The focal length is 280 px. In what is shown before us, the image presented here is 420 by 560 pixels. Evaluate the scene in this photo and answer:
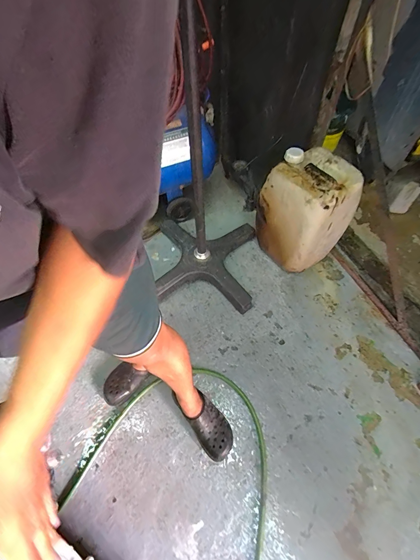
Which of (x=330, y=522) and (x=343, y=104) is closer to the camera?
(x=330, y=522)

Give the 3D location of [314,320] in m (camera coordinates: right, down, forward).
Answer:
(0.440, 0.172, 1.199)

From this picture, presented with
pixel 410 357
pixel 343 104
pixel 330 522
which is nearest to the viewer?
pixel 330 522

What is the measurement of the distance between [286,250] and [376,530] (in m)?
0.957

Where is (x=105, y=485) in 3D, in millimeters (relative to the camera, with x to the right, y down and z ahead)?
(-334, 657, 908)

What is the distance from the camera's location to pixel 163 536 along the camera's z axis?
33.26 inches

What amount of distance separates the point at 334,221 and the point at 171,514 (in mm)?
1129

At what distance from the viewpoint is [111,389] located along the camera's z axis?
3.319 ft

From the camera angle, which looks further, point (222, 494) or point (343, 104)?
point (343, 104)

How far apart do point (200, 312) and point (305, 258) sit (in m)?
0.498

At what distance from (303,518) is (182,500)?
1.213 feet

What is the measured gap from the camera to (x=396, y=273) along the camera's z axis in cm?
129.4

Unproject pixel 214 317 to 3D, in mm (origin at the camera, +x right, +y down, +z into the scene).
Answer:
(18, 159, 1213)

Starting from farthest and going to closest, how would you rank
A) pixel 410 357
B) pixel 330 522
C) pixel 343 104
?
pixel 343 104, pixel 410 357, pixel 330 522

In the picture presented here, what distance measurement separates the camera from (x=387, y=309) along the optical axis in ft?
3.893

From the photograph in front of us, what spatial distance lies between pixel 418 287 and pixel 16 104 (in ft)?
5.021

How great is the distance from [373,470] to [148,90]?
1214mm

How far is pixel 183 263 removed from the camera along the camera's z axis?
4.306 feet

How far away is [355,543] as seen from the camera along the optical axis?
2.774 feet

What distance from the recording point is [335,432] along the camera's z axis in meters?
0.981

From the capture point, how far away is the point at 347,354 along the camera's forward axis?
1125 millimetres

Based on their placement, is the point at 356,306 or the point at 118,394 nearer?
the point at 118,394

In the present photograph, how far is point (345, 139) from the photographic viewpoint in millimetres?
1880
